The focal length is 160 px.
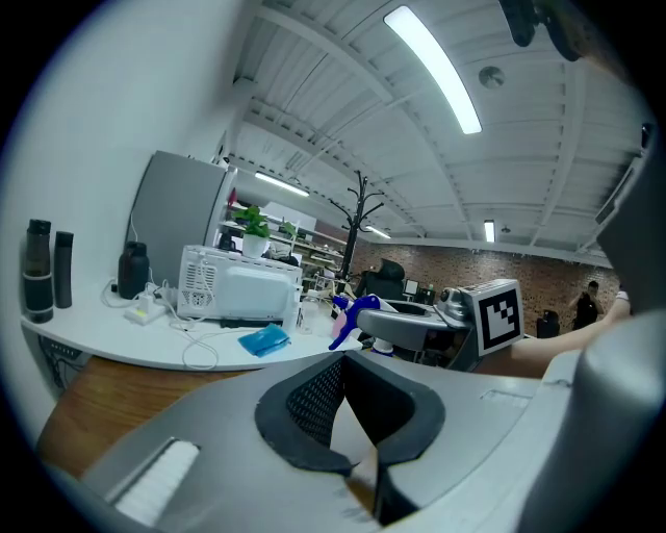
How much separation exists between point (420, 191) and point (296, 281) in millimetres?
3016

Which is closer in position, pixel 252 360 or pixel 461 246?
pixel 252 360

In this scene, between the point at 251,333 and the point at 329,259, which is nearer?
the point at 251,333

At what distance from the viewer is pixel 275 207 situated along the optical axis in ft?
13.089

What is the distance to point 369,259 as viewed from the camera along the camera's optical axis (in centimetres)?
508.2

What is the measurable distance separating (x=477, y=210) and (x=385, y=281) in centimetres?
297.1

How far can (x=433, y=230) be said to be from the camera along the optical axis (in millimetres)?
3951

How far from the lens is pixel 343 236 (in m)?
4.350

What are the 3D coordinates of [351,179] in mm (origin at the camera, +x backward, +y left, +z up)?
(-2618, -283, 1582)

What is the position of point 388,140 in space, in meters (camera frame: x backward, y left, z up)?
(-1.687, -0.702, 1.682)

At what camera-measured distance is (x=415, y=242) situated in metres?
4.263

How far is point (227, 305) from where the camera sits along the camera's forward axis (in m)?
0.480

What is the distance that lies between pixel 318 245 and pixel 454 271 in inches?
143.91

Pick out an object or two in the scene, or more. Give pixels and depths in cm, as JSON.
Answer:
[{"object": "blue trigger", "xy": [352, 312], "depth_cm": 18.7}]

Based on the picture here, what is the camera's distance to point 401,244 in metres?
4.642

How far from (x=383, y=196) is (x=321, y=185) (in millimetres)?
1431

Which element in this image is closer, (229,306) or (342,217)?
(229,306)

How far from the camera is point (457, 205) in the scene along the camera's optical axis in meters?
2.298
